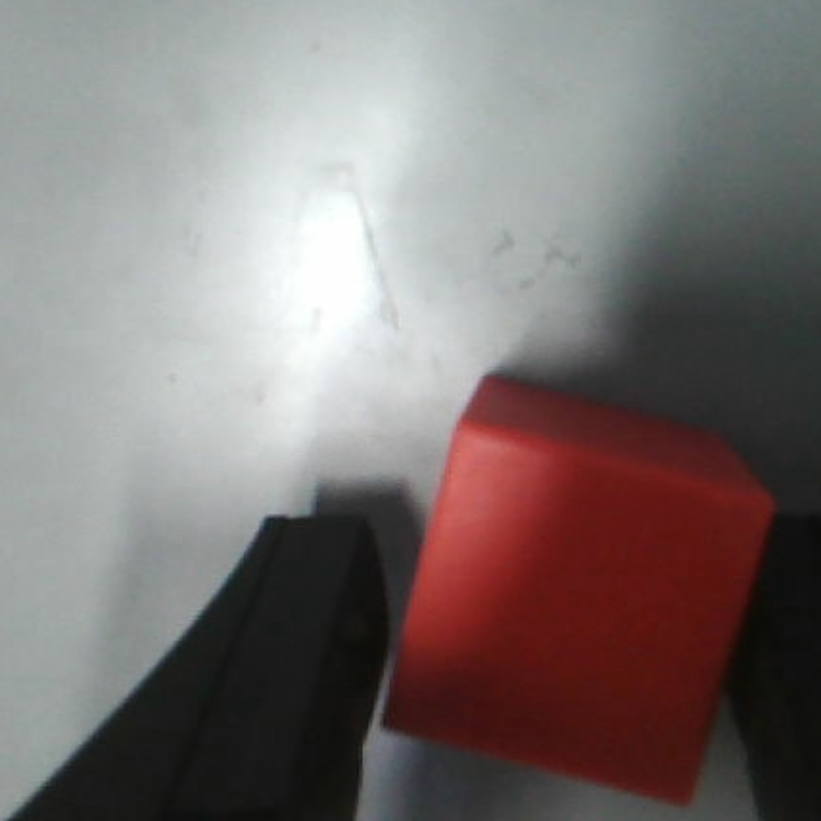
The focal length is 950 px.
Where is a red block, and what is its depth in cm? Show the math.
Position in the image: (593, 553)
Edge pixels: (423, 547), (737, 629)
Apparent span = sqrt((737 - 423)^2 + (629 - 547)^2) = 325 px
True span ≈ 3.4 cm
Distance from the camera = focal length * true span / apparent span = 950 * 3.4 / 325 = 9.9 cm
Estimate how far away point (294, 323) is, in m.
0.138
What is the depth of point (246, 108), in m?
0.136
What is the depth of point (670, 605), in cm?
10.1
